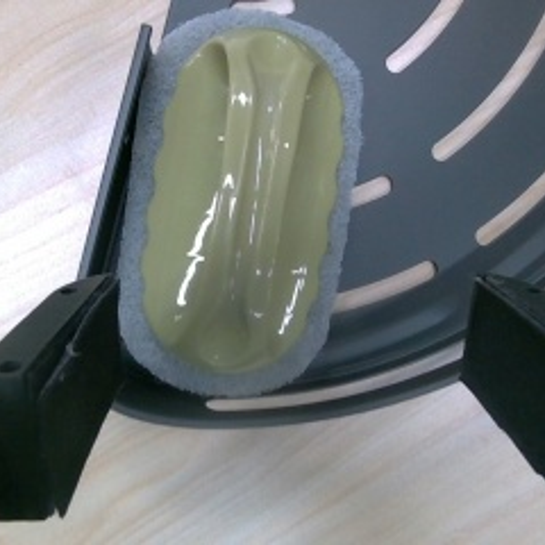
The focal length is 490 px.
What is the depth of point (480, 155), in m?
0.20
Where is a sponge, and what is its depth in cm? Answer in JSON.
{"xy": [246, 144], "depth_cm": 15.4}
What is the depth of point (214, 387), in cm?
17.6
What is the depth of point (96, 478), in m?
0.20
